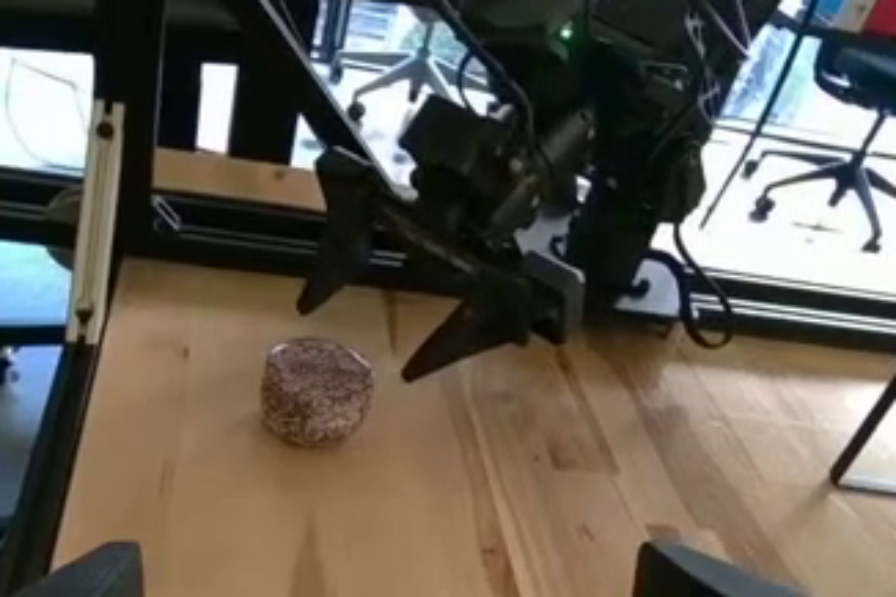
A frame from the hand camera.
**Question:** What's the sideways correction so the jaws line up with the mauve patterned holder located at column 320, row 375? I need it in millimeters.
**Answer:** 13 mm left, roughly.

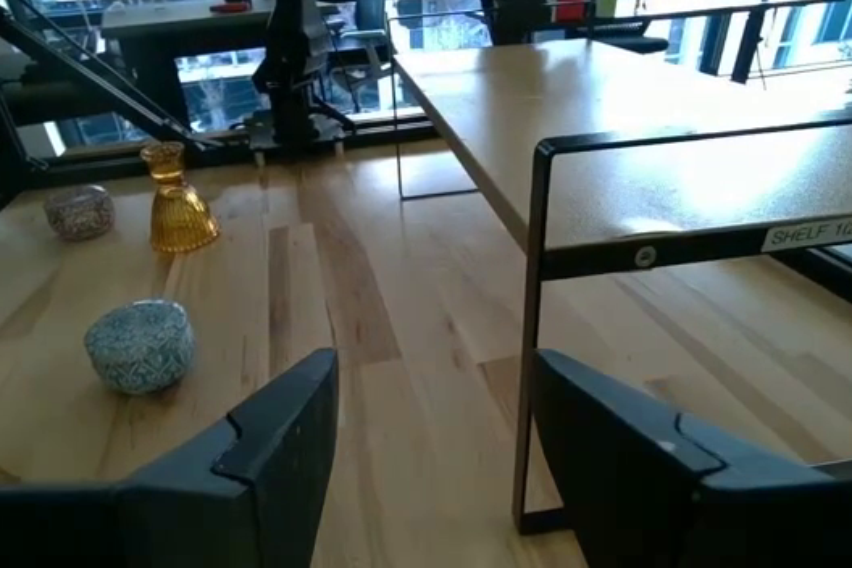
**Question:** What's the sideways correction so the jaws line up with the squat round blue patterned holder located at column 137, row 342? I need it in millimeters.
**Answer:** 168 mm left, roughly.

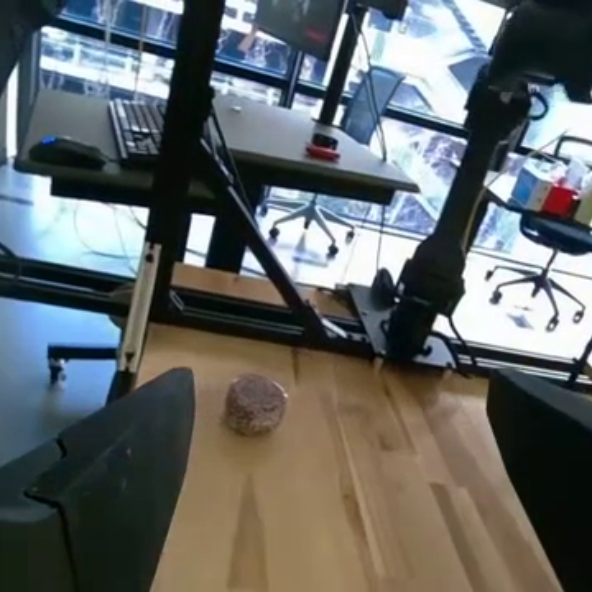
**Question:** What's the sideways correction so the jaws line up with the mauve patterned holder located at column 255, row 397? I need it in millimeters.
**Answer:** 58 mm left, roughly.

